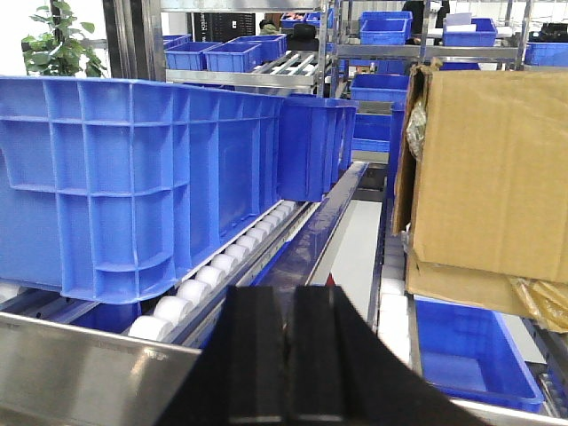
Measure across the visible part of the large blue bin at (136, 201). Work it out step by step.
Physical size ≈ 17.9 cm
Opposite edges: (133, 301), (141, 81)
Size in pixels = √((141 - 133)² + (301 - 81)²) = 220 px
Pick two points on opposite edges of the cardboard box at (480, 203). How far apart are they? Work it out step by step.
Physical size ≈ 21.4 cm
Opposite edges: (480, 71), (480, 306)
Size in pixels = 306 - 71 = 235 px
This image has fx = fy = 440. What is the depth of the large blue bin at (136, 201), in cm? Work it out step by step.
Depth = focal length × physical size / size in pixels = 440 × 17.9 / 220 = 35.8 cm
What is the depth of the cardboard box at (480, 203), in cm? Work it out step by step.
Depth = focal length × physical size / size in pixels = 440 × 21.4 / 235 = 40.1 cm
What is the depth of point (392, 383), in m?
0.074
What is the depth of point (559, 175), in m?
0.370
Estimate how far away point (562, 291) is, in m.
0.385
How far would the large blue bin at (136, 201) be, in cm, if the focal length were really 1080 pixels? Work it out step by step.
Depth = focal length × physical size / size in pixels = 1080 × 17.9 / 220 = 87.9 cm
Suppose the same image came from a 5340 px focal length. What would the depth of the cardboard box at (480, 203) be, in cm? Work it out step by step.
Depth = focal length × physical size / size in pixels = 5340 × 21.4 / 235 = 486.3 cm
